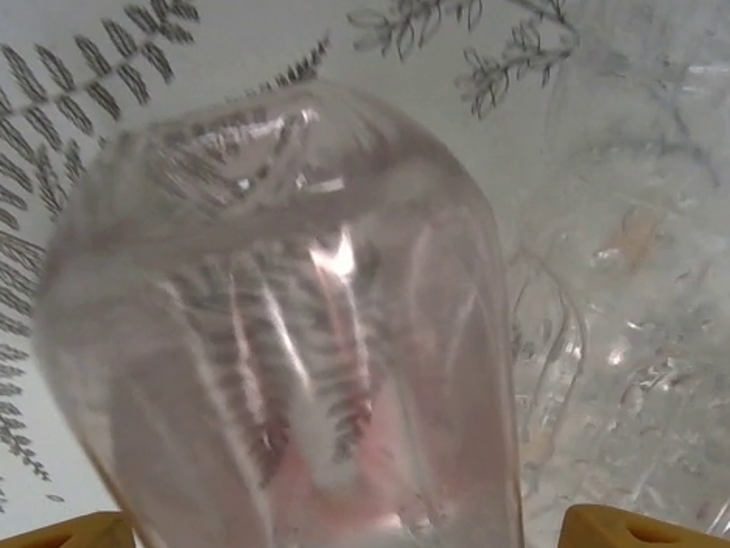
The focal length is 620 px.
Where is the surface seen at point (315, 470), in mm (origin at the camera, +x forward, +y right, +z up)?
(137, -11, -45)

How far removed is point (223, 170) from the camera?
105 millimetres

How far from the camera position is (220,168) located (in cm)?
10.5

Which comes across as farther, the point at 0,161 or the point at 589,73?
the point at 589,73

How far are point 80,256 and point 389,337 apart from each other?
6.2 cm

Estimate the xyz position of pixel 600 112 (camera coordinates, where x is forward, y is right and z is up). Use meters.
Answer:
(0.120, 0.044, 0.030)

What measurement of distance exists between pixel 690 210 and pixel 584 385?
4.6 centimetres

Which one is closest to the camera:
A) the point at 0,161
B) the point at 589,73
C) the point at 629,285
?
the point at 0,161

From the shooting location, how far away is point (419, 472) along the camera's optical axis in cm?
14.5

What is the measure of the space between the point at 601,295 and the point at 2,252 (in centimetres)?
12.1

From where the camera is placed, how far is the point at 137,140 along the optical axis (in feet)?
0.327

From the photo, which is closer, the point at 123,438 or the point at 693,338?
the point at 123,438

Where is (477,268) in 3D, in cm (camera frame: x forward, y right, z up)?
(12.7, 2.3, 0.1)

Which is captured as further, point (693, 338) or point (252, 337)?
point (693, 338)

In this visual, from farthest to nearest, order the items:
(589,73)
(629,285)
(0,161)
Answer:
(629,285) > (589,73) > (0,161)

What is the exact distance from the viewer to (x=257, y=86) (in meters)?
0.101

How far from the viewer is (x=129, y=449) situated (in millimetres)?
123

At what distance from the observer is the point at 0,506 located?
123 mm

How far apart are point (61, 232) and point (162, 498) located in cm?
6.3

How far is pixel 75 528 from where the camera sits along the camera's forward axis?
8.0 centimetres

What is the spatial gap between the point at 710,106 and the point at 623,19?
0.029 m

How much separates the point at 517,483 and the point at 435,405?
4.1 centimetres

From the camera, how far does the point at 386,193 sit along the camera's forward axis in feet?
0.374
